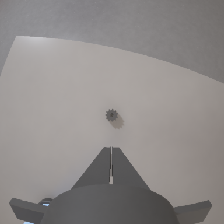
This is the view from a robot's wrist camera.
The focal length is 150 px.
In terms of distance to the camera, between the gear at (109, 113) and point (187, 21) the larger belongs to point (187, 21).
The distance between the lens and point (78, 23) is 138.8 cm.
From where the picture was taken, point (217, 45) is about 131.5 cm away.
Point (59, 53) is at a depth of 39.8 cm.
